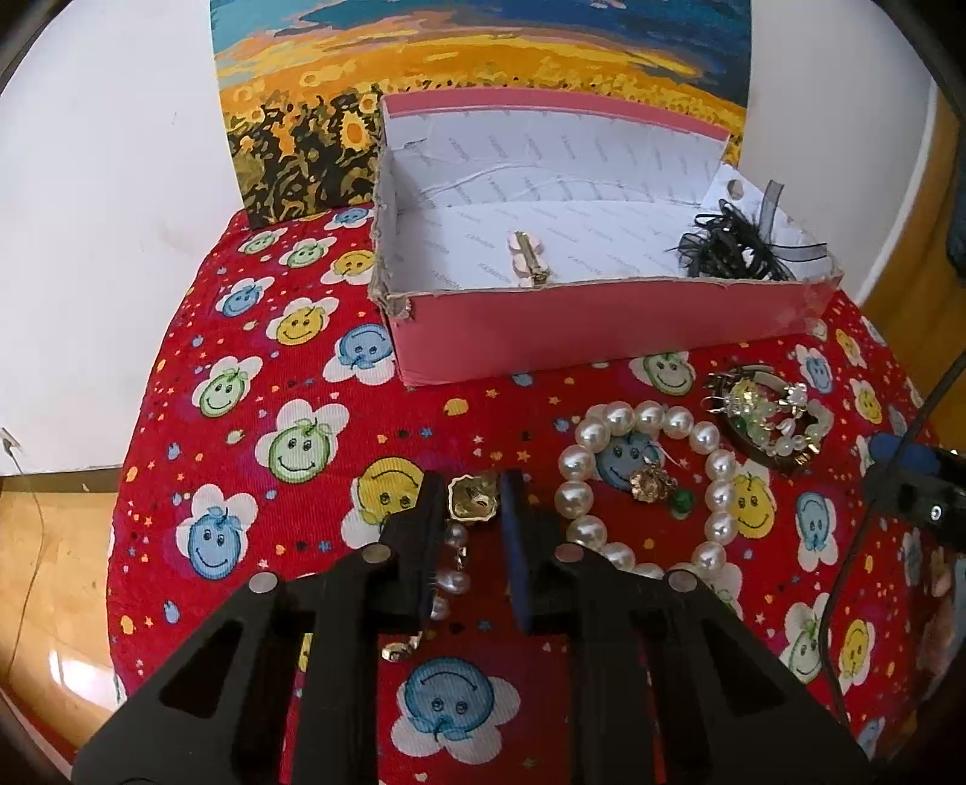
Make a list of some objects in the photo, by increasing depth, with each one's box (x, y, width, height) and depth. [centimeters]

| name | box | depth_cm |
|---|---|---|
| white pearl bracelet | [554, 400, 184, 181] | 12.3 |
| black ribbon hair tie | [677, 181, 151, 100] | 15.8 |
| pink cardboard box | [370, 88, 472, 298] | 22.4 |

